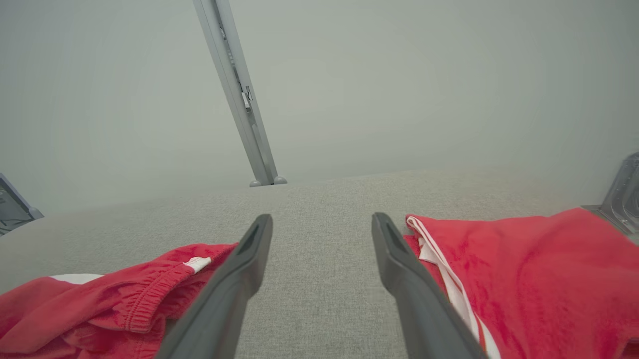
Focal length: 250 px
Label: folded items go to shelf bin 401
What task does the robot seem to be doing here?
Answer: Handling or sorting clothes
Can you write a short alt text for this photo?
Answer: An open gripper faces a grey fabric-like surface with red and white cloth items on either side.
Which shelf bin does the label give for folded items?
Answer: The label says folded items go to shelf bin 401.
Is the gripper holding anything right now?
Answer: Nothing, its jaws look empty
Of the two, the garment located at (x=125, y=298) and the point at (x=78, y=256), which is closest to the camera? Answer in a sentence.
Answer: The garment located at (x=125, y=298) is closer.
